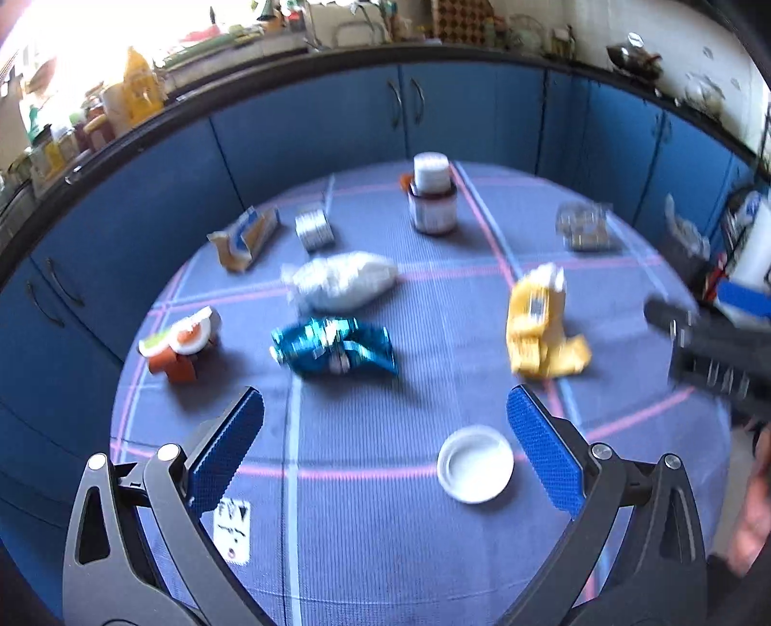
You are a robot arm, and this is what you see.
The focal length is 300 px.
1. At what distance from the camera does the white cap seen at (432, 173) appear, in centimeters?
around 22.7 cm
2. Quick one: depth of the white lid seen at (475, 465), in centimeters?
around 14.1 cm
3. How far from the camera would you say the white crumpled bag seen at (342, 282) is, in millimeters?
around 212 mm
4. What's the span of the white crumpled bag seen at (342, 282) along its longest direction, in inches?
around 3.3 in
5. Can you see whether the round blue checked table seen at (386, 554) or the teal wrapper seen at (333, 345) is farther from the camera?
the teal wrapper
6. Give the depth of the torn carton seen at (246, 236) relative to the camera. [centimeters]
around 26.8 cm
